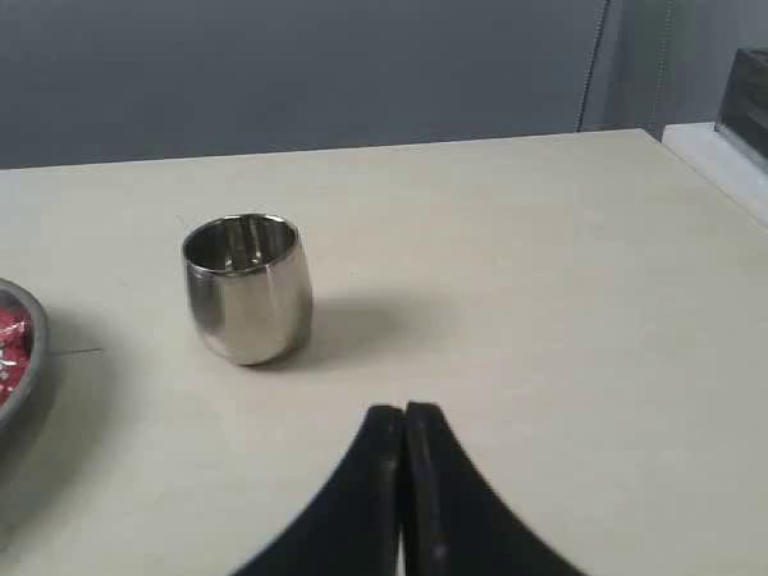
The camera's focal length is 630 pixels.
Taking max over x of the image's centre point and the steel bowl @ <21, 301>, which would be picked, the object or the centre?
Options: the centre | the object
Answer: the centre
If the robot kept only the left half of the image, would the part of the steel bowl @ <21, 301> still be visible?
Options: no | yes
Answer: yes
